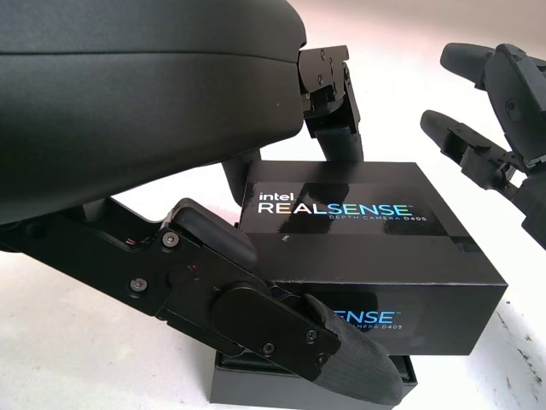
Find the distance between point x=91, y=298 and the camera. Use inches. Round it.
roughly 8 in
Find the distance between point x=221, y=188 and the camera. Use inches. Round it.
roughly 12 in
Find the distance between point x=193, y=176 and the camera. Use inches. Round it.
roughly 12 in
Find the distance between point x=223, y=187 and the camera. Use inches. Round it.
roughly 12 in
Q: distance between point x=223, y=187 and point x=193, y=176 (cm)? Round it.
roughly 3 cm
